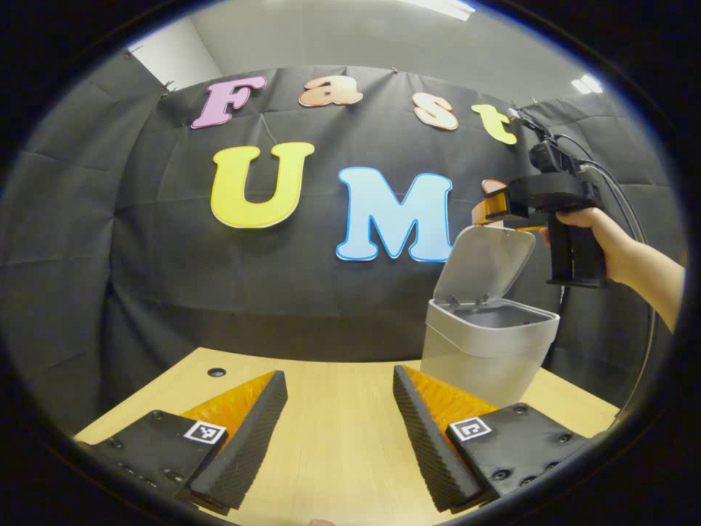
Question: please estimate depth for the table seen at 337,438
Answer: 0.336 metres

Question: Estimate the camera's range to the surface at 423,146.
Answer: 0.768 metres

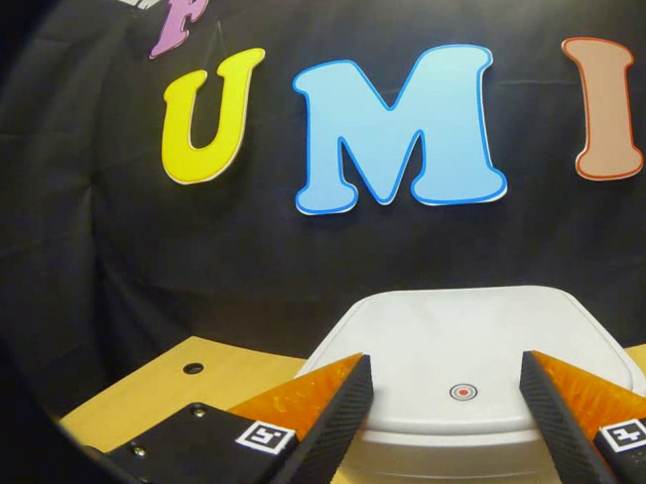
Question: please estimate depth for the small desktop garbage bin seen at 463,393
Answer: 0.140 metres

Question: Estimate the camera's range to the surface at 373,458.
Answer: 0.131 metres

